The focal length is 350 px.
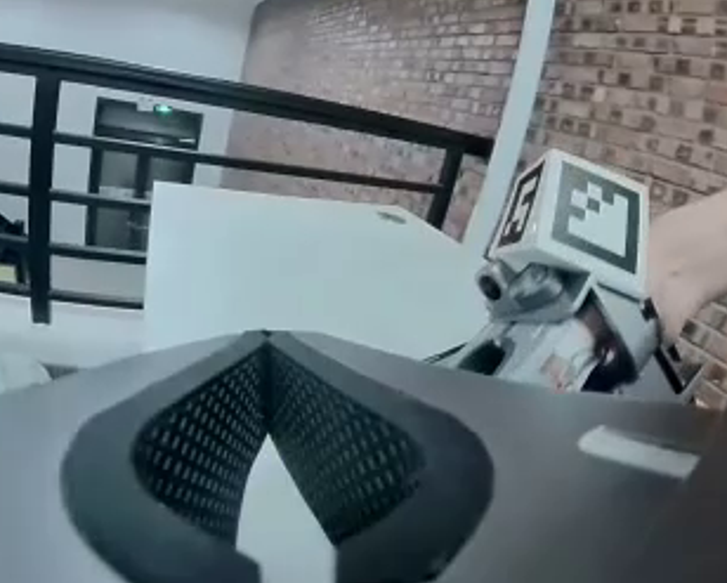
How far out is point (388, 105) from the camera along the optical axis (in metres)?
1.897

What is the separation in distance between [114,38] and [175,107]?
65.50 inches

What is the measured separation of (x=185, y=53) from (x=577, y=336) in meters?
5.736

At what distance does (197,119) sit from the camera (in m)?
5.228

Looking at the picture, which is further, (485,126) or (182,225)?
(485,126)

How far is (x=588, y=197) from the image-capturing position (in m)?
0.187

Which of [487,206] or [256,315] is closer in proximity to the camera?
[256,315]

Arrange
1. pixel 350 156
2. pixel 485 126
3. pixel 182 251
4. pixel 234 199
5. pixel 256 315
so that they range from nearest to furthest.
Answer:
pixel 256 315 < pixel 182 251 < pixel 234 199 < pixel 485 126 < pixel 350 156

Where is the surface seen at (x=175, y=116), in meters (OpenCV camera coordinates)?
(-3.173, -2.867, 4.996)

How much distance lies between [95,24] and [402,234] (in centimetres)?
560.3

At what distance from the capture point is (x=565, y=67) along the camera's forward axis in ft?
3.490

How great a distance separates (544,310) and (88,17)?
19.556 ft

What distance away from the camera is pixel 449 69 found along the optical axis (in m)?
1.494

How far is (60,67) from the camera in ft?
1.807

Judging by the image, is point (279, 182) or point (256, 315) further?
point (279, 182)

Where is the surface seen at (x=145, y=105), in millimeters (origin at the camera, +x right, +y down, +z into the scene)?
(-3596, -2945, 4599)

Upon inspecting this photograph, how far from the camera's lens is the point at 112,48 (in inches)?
133.14

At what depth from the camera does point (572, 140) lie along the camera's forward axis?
111.1 centimetres

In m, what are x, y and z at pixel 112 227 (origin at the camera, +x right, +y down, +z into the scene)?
(-4.264, -0.843, 5.140)

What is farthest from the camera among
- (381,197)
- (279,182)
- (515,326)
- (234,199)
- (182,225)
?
(279,182)

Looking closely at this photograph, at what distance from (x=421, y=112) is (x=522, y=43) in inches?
29.25

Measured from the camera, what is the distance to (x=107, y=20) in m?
3.112

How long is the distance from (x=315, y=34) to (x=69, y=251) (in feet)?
9.464
